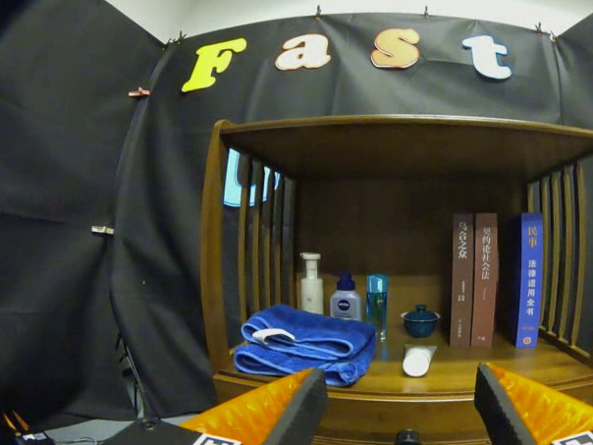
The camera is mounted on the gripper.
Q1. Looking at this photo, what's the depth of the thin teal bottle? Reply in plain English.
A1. I'd say 56.1 cm.

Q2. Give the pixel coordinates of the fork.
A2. This image doesn't seem to have a fork in it.

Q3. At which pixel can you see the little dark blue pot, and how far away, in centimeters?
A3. x=419, y=320, 52.8 cm

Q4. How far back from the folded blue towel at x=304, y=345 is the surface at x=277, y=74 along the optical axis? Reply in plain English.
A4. It's 76.5 cm farther away.

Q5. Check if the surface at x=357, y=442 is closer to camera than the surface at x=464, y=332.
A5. yes

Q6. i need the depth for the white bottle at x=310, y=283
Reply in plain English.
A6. I'd estimate 60.1 cm.

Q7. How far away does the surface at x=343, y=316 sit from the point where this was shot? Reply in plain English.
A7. About 59.8 cm from the camera.

